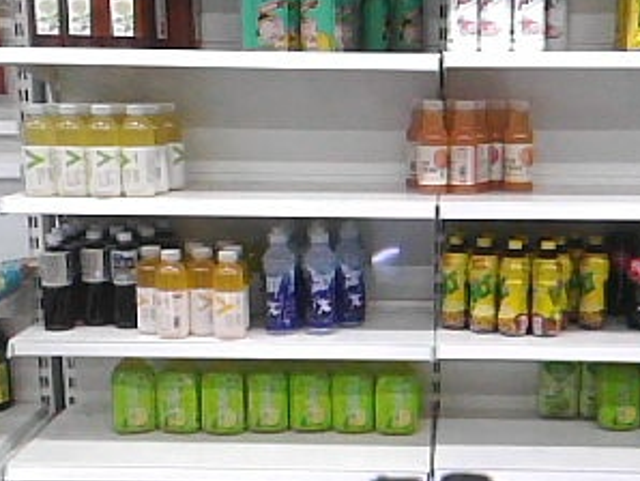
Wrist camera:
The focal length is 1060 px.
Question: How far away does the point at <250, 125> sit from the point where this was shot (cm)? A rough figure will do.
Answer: ~240 centimetres

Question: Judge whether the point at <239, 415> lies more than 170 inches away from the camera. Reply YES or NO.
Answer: NO

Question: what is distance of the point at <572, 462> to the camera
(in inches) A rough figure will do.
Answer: ~84 inches

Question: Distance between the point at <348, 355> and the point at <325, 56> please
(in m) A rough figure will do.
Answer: ~0.59 metres

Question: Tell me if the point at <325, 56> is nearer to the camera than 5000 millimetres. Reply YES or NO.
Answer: YES

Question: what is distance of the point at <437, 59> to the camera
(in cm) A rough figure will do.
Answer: ~205 centimetres

